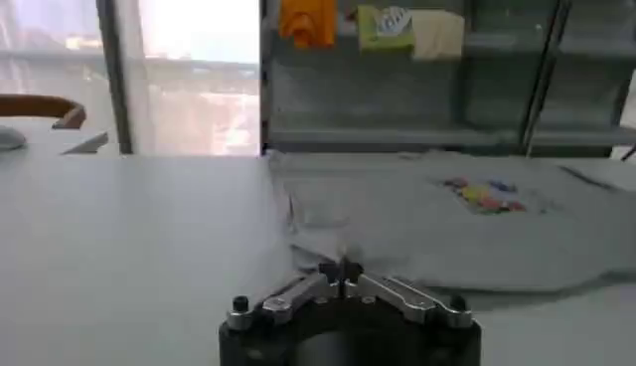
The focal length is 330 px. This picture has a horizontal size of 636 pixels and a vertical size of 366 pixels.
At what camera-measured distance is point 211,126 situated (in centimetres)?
169.2

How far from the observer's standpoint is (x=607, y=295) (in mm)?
280

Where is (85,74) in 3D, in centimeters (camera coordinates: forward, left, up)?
(155.0, 111.2, 53.9)

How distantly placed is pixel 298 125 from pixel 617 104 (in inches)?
70.57

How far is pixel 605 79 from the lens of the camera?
171.0cm

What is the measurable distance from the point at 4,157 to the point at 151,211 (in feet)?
1.20

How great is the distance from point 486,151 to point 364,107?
1.866 feet

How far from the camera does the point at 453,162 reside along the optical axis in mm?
646

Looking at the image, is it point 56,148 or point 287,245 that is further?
point 56,148

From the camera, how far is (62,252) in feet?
0.97

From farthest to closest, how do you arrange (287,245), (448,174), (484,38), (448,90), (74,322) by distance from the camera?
(448,90) > (484,38) > (448,174) > (287,245) > (74,322)

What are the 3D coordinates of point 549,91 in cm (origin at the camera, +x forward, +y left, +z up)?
(168.4, -119.2, 49.3)

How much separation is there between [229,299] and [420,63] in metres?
1.53

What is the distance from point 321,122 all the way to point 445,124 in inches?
22.40

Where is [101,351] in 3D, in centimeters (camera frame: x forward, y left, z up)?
(20.0, 13.3, -10.1)

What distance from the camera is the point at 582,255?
0.34 metres

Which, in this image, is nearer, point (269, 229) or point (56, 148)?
point (269, 229)

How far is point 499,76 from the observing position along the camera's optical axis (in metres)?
1.32

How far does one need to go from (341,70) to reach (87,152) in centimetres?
108.8

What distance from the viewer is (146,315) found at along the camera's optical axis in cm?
22.9

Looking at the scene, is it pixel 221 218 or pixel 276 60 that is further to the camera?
pixel 276 60

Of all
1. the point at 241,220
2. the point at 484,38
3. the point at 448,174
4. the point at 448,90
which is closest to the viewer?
the point at 241,220

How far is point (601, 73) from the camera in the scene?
66.80 inches
